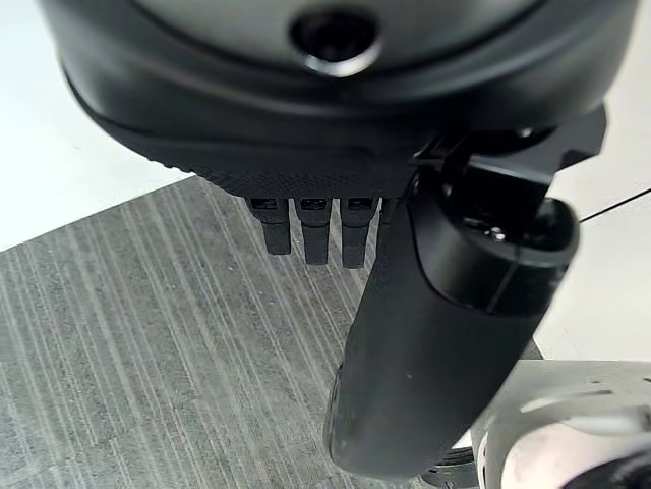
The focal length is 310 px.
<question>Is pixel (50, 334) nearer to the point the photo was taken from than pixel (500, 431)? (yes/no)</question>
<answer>no</answer>
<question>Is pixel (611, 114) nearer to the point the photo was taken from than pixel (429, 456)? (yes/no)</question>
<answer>no</answer>
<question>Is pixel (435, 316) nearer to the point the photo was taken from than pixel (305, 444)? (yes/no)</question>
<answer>yes</answer>
